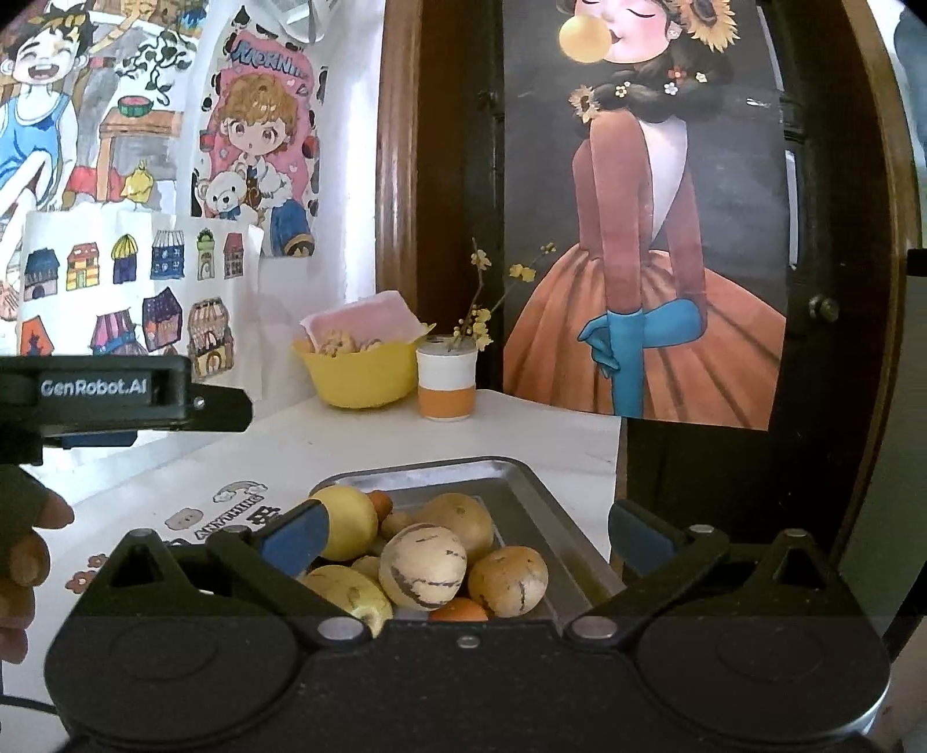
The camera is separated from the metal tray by 0.40m.
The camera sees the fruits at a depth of 0.21m.
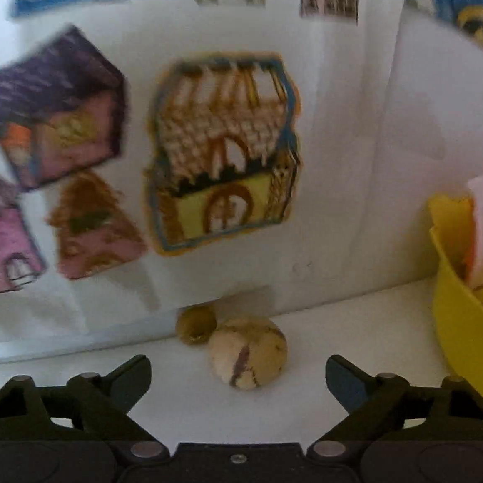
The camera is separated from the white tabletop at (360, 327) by 0.23m.
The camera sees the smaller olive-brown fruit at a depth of 0.21m.
